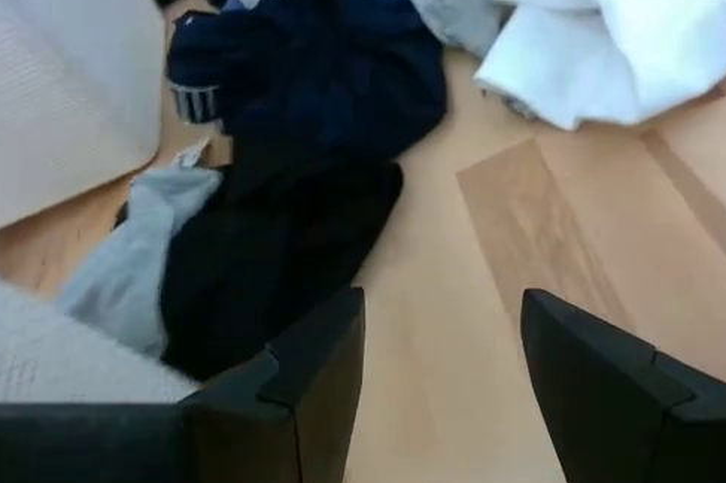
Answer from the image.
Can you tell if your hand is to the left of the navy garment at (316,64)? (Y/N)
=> N
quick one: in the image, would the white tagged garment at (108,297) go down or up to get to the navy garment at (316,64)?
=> Up
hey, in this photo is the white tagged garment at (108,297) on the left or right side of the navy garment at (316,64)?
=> Left
